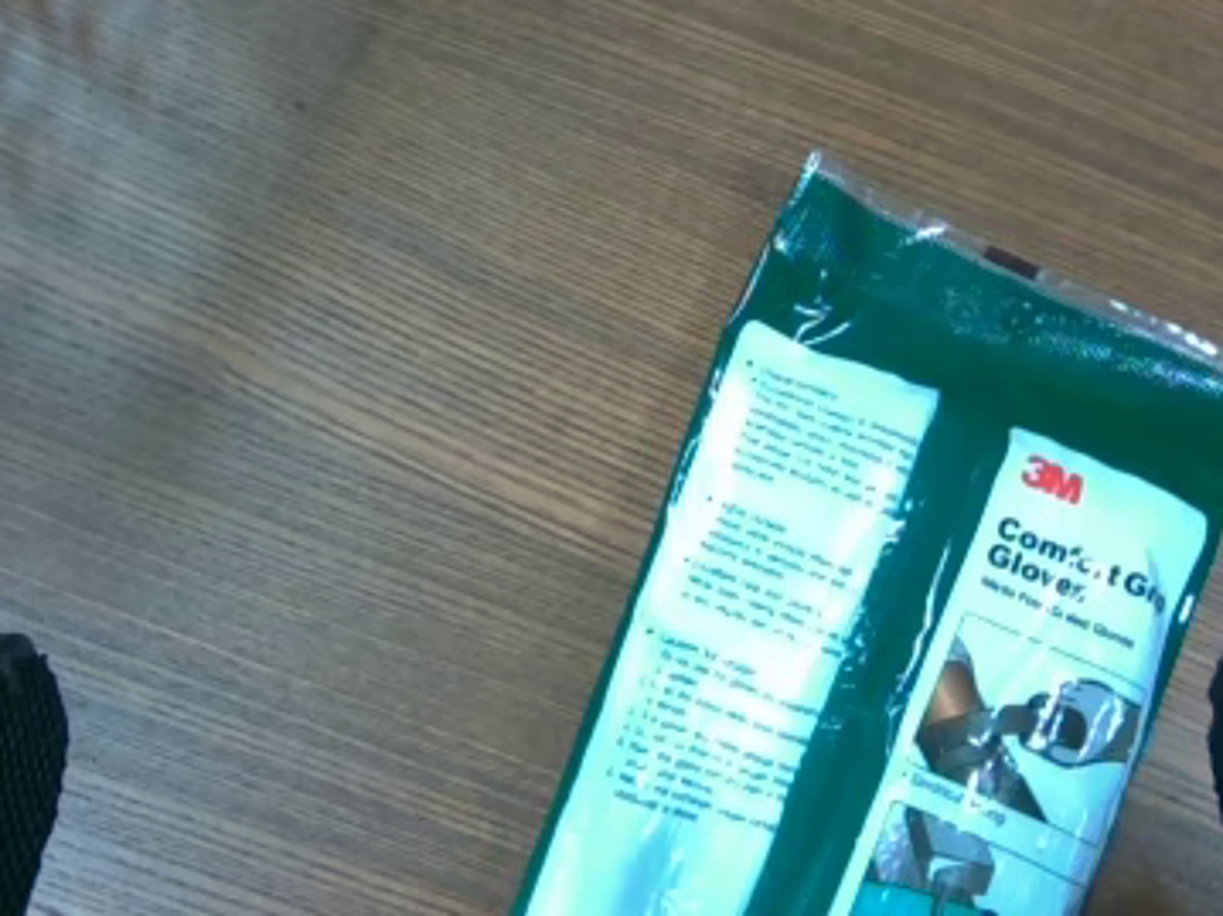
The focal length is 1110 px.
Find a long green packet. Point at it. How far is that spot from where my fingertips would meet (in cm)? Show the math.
Where the fingertips would meet: pixel (630, 697), depth ≈ 9.5 cm
Long green packet: pixel (867, 733), depth ≈ 25.9 cm
Forward = object depth − fingertip depth = 25.9 − 9.5 = 16.4 cm
Right of the fingertips ≈ 5.4 cm
Down from the fingertips ≈ 6.7 cm
Distance = √(forward² + right² + down²) = √(16.4² + 5.4² + 6.7²) = 18.5 cm
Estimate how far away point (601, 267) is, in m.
0.28
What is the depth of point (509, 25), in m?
0.29
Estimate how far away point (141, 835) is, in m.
0.25
